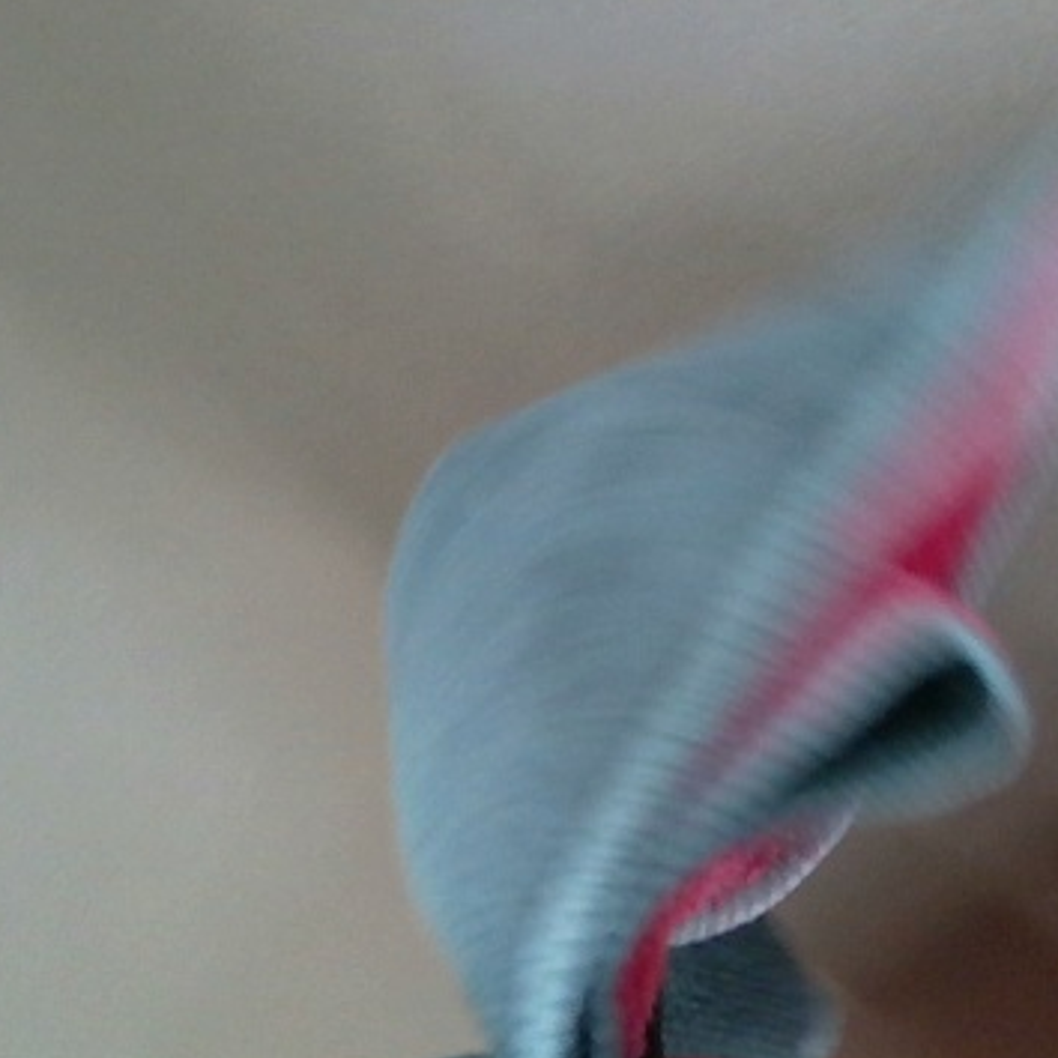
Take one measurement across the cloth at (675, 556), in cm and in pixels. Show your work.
True span ≈ 13.4 cm
Opposite edges: (484, 431), (1006, 774)
Span in the image = √((1006 - 484)² + (774 - 431)²) = 625 px
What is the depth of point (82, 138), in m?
0.25
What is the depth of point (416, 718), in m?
0.19
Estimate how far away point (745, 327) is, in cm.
22.9
